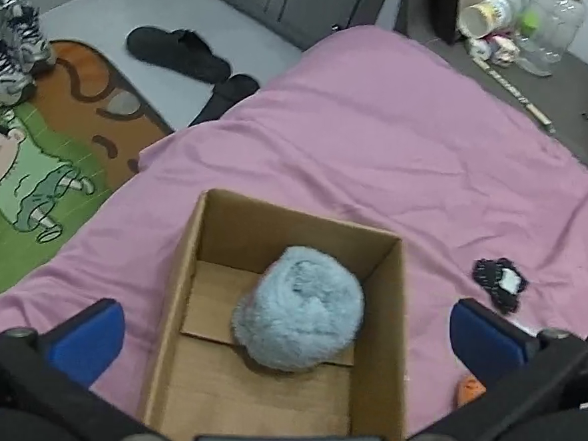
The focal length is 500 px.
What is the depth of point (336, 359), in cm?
38.5
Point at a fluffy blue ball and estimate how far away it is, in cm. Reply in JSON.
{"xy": [300, 313], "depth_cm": 33.5}
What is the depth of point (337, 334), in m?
0.335
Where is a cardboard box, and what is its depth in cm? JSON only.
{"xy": [189, 266], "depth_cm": 32.3}
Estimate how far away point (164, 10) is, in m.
1.403
